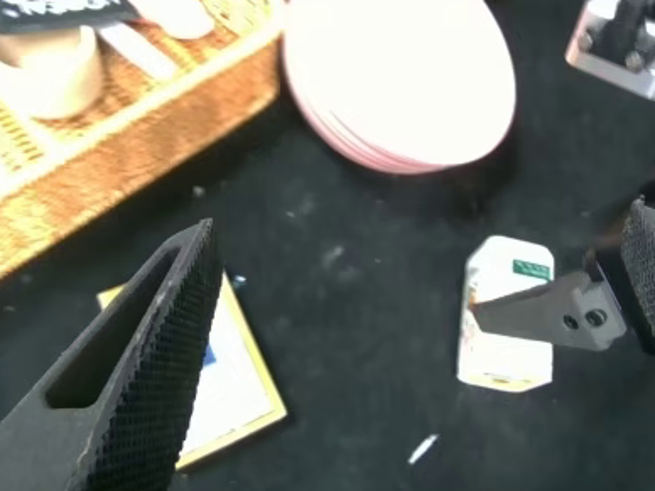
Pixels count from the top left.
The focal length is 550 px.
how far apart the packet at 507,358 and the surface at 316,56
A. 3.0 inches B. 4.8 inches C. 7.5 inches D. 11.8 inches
C.
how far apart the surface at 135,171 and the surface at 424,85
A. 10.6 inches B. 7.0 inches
B.
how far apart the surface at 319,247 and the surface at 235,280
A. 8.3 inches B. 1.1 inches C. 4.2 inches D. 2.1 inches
D.
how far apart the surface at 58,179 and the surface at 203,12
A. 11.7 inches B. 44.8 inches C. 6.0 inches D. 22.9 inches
C.
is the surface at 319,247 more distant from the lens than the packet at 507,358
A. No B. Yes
B.
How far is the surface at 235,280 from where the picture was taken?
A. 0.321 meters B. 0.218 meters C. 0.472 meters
A.
